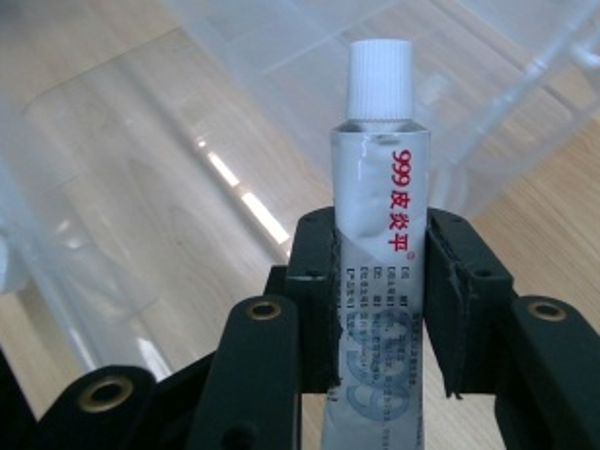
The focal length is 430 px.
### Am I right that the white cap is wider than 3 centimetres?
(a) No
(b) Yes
a

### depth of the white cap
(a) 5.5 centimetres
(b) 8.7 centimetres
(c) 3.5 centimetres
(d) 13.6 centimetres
b

